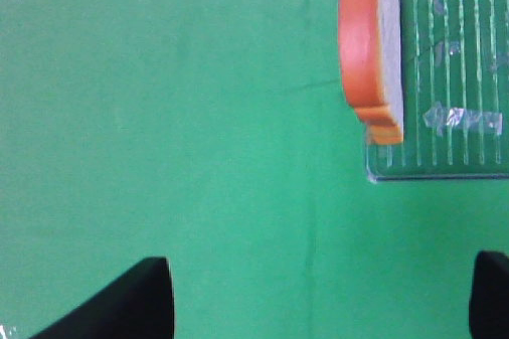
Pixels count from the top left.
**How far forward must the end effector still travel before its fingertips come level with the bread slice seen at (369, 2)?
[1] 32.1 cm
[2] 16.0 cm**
2

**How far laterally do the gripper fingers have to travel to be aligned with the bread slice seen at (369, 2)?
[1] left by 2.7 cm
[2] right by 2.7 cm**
2

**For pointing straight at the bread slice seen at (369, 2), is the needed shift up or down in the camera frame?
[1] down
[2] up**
2

